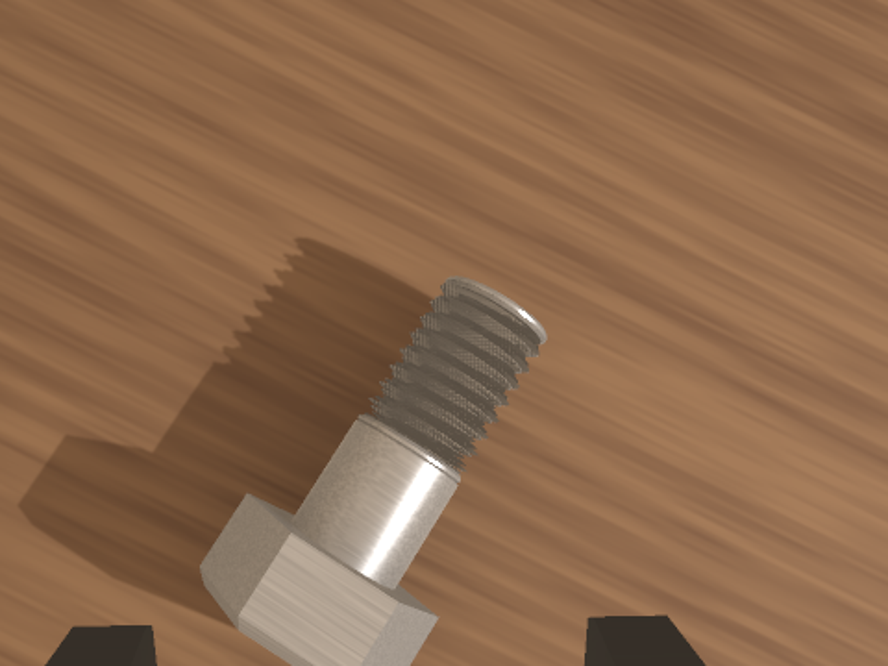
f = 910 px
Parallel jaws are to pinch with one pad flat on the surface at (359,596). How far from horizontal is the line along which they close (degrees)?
90
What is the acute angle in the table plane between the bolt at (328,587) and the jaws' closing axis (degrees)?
56
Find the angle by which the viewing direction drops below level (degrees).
79
